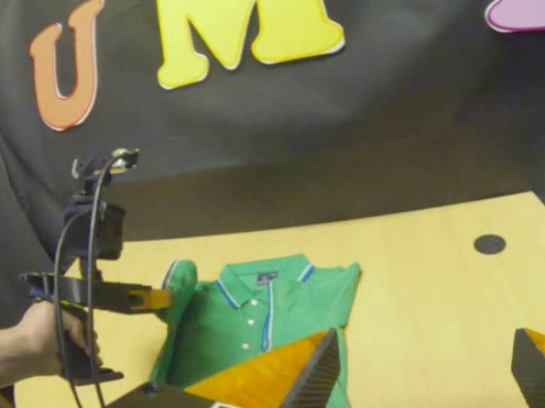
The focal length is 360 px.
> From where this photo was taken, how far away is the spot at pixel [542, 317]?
Its depth is about 0.329 m.
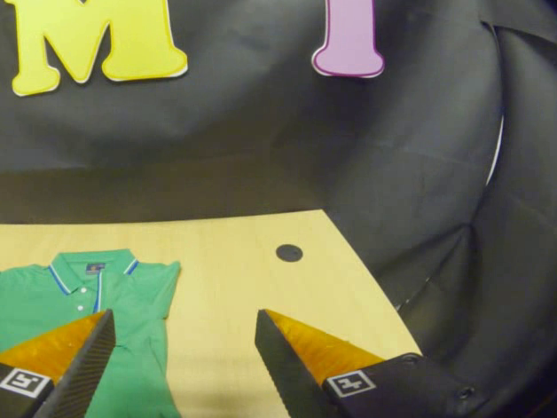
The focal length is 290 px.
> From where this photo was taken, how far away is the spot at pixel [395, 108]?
Its depth is about 0.571 m.
